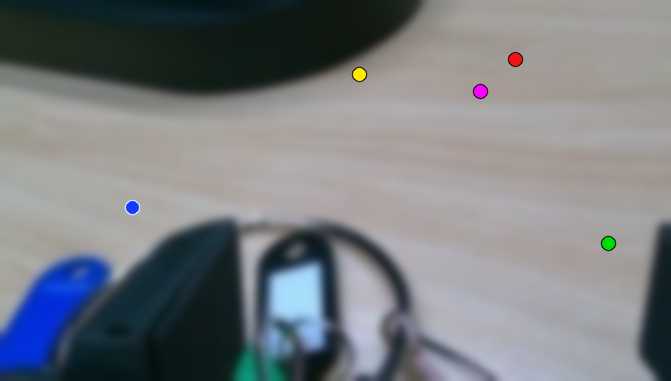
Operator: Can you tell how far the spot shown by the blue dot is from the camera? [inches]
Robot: 8.1
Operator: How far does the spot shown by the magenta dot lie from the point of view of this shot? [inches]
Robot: 8.6
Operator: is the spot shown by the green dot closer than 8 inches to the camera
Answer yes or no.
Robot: yes
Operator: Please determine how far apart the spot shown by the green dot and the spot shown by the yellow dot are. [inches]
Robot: 4.6
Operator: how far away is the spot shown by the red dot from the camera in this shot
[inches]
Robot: 9.0
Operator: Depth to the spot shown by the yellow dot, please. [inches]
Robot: 9.4
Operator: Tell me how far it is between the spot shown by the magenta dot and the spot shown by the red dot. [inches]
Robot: 0.9
